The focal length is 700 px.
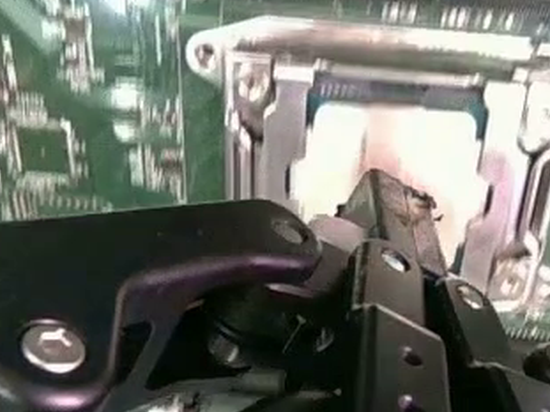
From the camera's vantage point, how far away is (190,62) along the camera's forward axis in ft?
0.584

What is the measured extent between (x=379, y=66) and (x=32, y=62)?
0.290 feet

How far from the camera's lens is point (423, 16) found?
0.162 m

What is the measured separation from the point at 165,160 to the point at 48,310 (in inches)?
4.64

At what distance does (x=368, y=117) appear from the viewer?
0.168 m

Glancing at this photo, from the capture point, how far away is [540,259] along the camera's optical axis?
0.593 feet

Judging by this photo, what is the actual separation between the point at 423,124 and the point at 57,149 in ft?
0.324

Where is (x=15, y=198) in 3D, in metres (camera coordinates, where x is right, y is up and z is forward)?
(-0.073, 0.002, 0.206)

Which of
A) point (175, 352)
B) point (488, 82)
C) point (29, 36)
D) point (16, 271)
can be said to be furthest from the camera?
point (29, 36)

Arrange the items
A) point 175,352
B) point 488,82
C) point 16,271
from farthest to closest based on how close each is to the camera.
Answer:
point 488,82, point 175,352, point 16,271

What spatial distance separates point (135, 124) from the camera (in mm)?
189

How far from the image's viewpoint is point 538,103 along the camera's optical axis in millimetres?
163

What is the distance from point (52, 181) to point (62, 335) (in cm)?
13.5

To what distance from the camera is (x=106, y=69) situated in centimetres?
18.4

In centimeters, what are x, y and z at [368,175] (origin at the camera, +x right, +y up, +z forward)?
(2.3, 0.7, 17.0)

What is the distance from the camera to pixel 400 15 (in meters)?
0.162

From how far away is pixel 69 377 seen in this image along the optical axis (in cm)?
6.9

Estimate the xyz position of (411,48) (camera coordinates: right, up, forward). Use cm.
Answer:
(3.2, 3.7, 16.5)

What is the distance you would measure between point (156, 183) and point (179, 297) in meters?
0.103

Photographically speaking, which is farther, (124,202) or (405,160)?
(124,202)

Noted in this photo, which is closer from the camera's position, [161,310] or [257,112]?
[161,310]

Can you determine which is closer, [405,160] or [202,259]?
[202,259]
